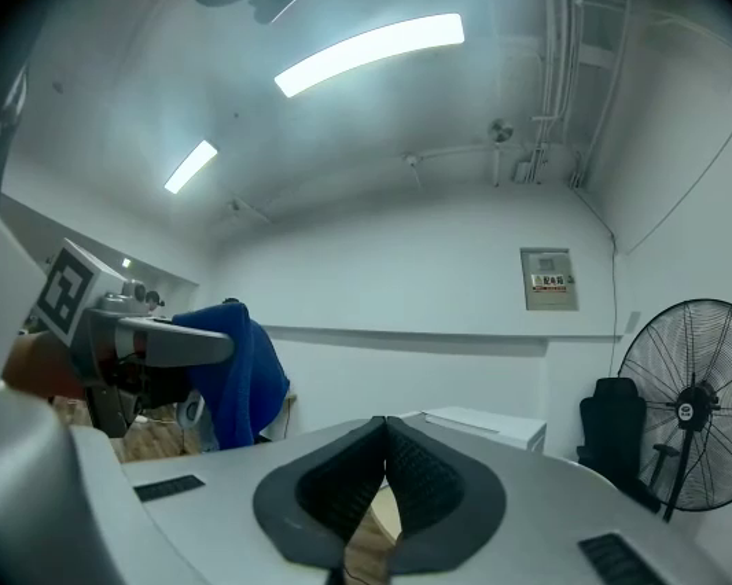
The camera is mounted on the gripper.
Along the viewing direction, how far away is the point at <379, 297> in m? A rough figure will do.

1.9

Going by depth from the camera, is the point at <252, 348> the nearer one relative to the point at <367, 254>?

Yes.

Which object lies further away from the lens, the point at <430, 155> or the point at <322, 378>?

point at <322, 378>

